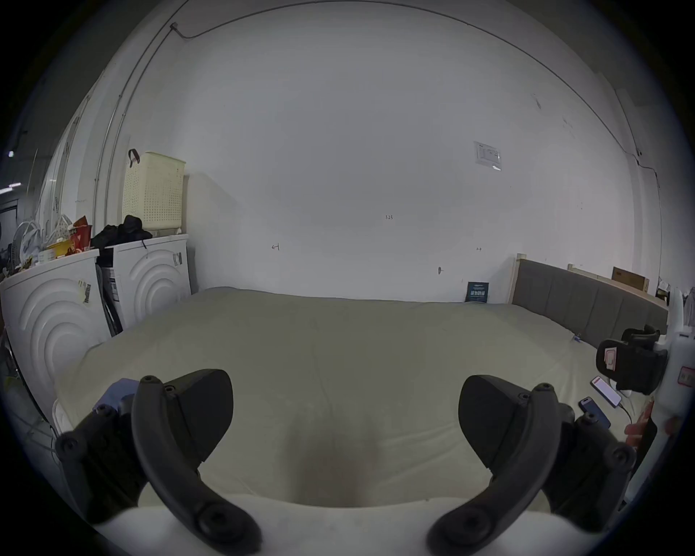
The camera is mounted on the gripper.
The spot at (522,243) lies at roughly 110.9 centimetres from the camera.
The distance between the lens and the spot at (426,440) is 29.9 centimetres.
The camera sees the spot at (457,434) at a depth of 30.1 centimetres.
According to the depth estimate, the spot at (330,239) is 113.3 centimetres from the camera.
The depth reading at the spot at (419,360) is 57.3 centimetres.
